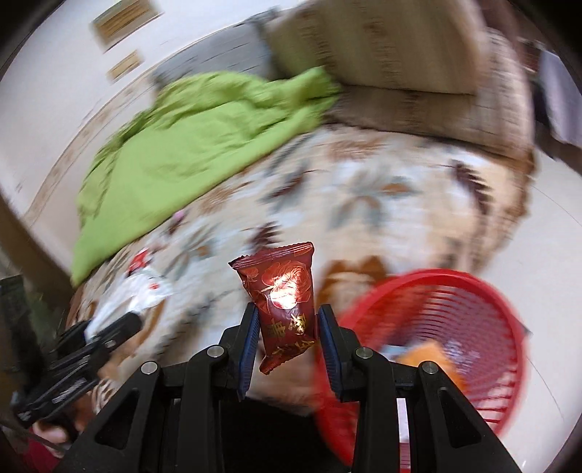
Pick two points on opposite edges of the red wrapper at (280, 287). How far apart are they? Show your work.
Physical span ≈ 6.1 cm
Opposite edges: (269, 249), (300, 354)
Span in the image = √((300 - 269)² + (354 - 249)²) = 109 px
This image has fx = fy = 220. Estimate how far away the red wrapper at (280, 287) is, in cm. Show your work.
Distance from the camera = focal length × physical span / span in the image = 220 × 6.1 / 109 = 12.3 cm
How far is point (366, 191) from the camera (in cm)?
33.4
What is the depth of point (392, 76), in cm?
36.5
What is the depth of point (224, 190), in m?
0.584
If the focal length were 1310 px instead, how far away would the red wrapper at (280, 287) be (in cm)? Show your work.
Distance from the camera = focal length × physical span / span in the image = 1310 × 6.1 / 109 = 73.3 cm
